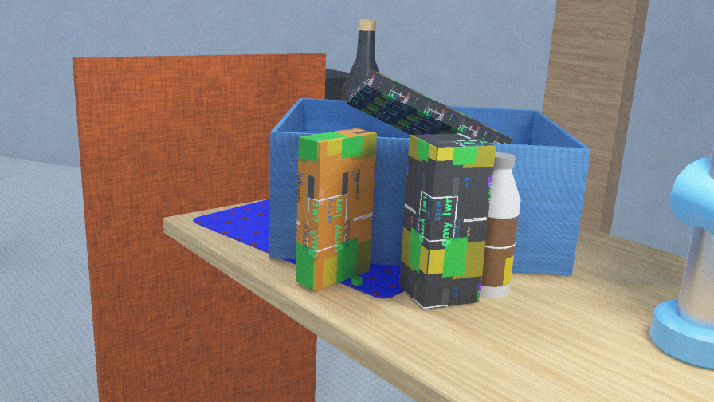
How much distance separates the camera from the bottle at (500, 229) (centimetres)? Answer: 77.4 centimetres
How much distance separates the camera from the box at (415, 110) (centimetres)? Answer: 91.7 centimetres
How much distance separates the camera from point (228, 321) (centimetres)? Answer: 156.7 centimetres
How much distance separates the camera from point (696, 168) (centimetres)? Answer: 67.0 centimetres
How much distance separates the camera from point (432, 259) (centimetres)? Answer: 73.9 centimetres
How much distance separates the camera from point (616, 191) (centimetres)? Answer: 227.3 centimetres
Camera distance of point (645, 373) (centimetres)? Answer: 65.0 centimetres
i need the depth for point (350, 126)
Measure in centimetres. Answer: 112.3 centimetres
